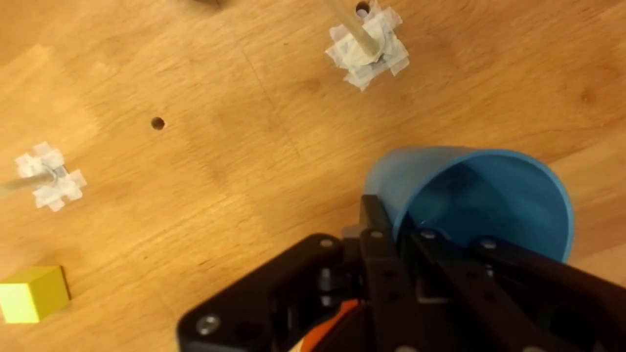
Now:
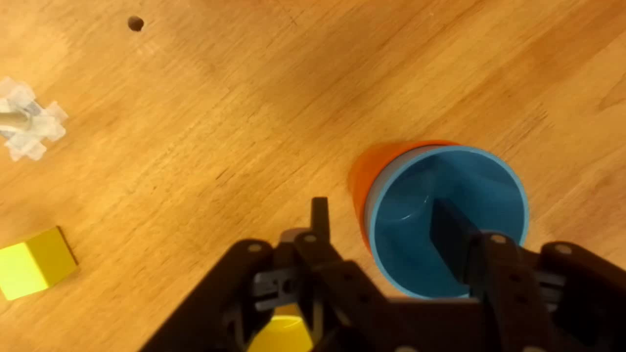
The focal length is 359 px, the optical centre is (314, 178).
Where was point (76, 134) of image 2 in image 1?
[90, 199]
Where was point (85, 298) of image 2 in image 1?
[71, 327]
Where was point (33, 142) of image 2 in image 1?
[55, 196]
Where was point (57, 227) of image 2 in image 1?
[61, 266]
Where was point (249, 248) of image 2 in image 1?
on the gripper
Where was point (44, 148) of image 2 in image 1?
[62, 204]
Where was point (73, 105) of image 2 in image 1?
[92, 176]
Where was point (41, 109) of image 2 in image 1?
[66, 173]
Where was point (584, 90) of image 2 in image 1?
hidden
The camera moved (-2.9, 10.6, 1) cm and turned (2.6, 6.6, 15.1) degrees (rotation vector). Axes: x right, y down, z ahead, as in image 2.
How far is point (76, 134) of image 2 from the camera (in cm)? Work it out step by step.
In image 1: (90, 199)
Lens distortion: small
Corrected for the turn = (90, 199) rotated by (-2.6, -6.6, -15.1) degrees = (43, 286)
Shift in y = 286 - 134 = 152 px
Pixels from centre = 286 - 178 = 108 px
Depth = (focal length × move down - pixels from centre × move ahead) / shift = (359 × 10.6 - 108 × 1) / 152 = (3805.4 - 108) / 152 = 3697.4 / 152 = 24.3 cm
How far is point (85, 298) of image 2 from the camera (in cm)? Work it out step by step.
In image 1: (71, 327)
Lens distortion: small
Corrected for the turn = (71, 327) rotated by (-2.6, -6.6, -15.1) degrees = (55, 431)
Shift in y = 431 - 298 = 133 px
Pixels from centre = 431 - 178 = 253 px
Depth = (focal length × move down - pixels from centre × move ahead) / shift = (359 × 10.6 - 253 × 1) / 133 = (3805.4 - 253) / 133 = 3552.4 / 133 = 26.7 cm
